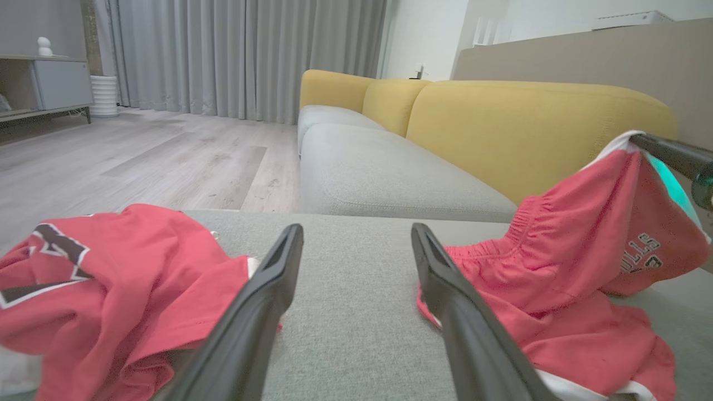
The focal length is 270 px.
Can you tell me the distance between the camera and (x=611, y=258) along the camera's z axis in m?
0.238

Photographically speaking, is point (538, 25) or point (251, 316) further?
point (538, 25)

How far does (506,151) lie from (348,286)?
0.809 meters

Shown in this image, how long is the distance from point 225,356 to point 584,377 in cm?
25.2

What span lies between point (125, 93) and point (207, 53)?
3.366ft

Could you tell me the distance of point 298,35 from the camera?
3.082 meters

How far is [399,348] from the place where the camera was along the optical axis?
21.3cm

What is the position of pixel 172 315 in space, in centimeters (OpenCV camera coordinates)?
(-11.9, 6.6, 17.2)

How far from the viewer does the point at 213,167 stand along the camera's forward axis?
1.624 m

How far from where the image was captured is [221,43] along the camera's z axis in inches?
116.10

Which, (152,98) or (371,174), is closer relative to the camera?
(371,174)

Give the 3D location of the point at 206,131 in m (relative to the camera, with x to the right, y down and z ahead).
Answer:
(-1.375, -0.746, 2.467)

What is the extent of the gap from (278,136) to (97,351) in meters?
2.733

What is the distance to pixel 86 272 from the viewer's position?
0.162m

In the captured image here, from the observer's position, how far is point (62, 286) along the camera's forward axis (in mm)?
154

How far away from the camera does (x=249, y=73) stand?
3.136 m

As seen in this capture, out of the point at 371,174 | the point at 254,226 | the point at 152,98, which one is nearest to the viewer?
the point at 254,226

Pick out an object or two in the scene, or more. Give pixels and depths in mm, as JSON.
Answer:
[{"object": "hanging shorts", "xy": [557, 251], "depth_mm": 238}, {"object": "jersey", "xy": [112, 267], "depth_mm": 164}]
